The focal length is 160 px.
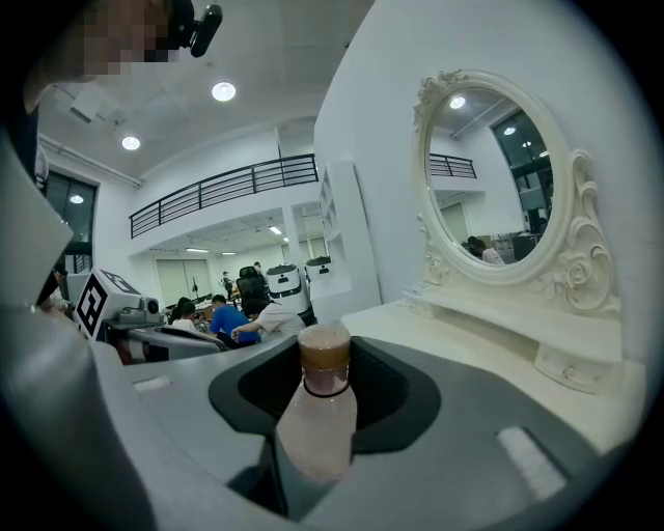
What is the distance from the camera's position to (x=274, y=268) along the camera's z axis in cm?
253.5

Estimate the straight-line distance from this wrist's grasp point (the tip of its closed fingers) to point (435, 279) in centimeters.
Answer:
67.8

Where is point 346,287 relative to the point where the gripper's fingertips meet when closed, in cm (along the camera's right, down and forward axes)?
(15.0, 17.2, 132.1)

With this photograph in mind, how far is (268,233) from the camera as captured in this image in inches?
176.78

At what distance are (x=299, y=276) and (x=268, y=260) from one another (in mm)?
2748

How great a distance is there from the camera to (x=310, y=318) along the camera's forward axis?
2.391m

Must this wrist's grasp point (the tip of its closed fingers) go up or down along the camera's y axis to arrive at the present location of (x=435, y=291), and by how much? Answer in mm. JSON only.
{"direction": "down", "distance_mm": 59}

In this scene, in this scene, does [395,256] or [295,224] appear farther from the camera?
[295,224]

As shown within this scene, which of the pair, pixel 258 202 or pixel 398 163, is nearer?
pixel 398 163

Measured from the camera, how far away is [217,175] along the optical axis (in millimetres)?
3171

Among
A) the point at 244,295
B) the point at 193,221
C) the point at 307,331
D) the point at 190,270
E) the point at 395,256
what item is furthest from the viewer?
the point at 190,270

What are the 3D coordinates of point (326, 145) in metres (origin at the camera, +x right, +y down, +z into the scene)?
(-0.064, -1.860, 2.141)

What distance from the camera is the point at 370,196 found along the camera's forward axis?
1149 millimetres

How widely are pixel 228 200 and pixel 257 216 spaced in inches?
32.05

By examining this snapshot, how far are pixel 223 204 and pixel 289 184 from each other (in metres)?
1.669

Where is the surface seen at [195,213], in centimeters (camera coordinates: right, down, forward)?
(-333.1, -124.5, 308.4)

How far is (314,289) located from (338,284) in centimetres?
25.2

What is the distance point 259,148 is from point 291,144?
0.834 metres

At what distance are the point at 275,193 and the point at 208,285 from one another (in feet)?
13.713

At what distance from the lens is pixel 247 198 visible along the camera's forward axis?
10.666 ft

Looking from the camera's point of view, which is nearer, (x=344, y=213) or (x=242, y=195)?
(x=344, y=213)

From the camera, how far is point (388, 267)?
1107 mm

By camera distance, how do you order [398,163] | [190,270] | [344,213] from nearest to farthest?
[398,163]
[344,213]
[190,270]

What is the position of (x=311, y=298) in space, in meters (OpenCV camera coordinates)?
(-0.156, 0.292, 1.291)

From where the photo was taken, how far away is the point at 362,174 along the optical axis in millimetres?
1188

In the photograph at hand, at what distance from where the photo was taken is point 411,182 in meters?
0.617

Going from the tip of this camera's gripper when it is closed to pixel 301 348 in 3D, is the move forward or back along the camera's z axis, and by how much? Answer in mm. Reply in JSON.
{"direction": "back", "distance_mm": 21}
